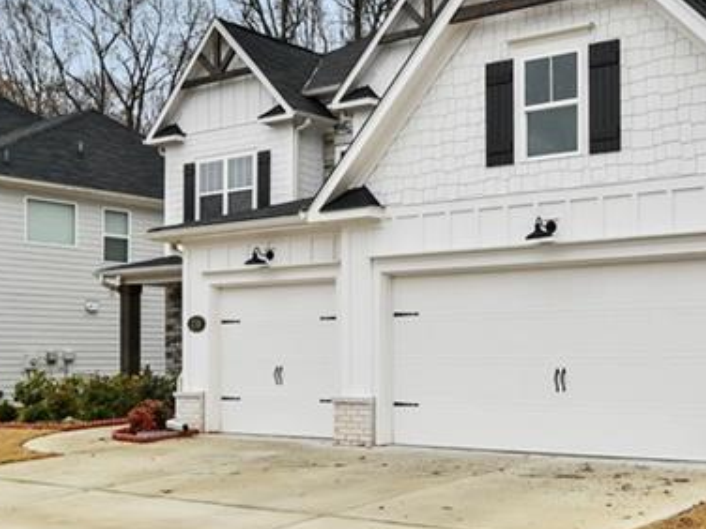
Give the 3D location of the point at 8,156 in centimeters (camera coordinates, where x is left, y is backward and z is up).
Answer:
(788, -2453, 253)

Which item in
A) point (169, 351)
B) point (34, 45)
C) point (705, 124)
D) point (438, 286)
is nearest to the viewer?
point (705, 124)

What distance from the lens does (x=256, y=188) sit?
18754 mm

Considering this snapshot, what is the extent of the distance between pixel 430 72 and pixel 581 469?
535 cm

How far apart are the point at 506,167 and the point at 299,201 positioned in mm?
4881

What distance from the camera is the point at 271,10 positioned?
34.6 meters

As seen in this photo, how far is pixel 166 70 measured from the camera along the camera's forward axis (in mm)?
39107

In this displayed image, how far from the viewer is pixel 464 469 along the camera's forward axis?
10.7 metres

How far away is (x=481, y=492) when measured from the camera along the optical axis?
30.4 ft

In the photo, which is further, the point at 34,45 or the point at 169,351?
the point at 34,45

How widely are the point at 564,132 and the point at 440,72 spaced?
6.52ft

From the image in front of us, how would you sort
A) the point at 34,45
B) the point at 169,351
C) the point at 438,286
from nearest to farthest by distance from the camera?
the point at 438,286, the point at 169,351, the point at 34,45

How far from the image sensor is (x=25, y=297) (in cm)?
2468

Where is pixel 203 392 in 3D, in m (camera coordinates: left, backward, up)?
(2.16, -15.34, -1.91)

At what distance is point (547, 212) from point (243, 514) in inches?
194

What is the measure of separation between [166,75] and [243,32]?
2049 centimetres

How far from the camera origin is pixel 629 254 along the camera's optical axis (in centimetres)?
1074

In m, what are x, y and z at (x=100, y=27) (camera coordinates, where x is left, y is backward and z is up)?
(9.51, -40.01, 9.16)

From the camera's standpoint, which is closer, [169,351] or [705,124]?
[705,124]

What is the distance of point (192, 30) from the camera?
124 ft

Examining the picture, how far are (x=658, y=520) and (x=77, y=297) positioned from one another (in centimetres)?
2021

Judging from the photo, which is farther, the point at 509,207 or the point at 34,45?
the point at 34,45

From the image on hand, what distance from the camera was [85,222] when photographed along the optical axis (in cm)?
2579
